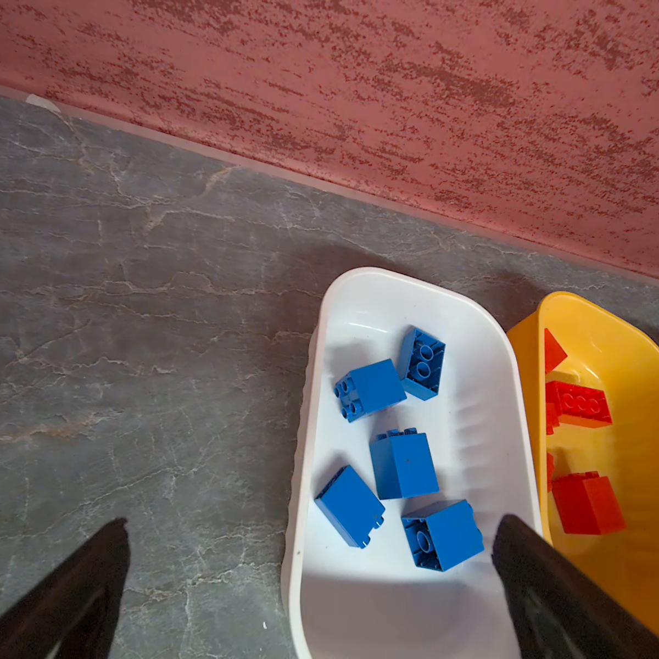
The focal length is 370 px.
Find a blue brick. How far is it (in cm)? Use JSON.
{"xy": [406, 476], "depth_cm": 25.7}
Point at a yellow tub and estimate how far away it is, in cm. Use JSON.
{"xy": [654, 564], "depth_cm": 30.3}
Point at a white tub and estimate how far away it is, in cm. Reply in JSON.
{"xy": [369, 607], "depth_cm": 24.8}
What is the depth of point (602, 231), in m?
0.484
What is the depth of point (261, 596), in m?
0.233
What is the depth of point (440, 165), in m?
0.401
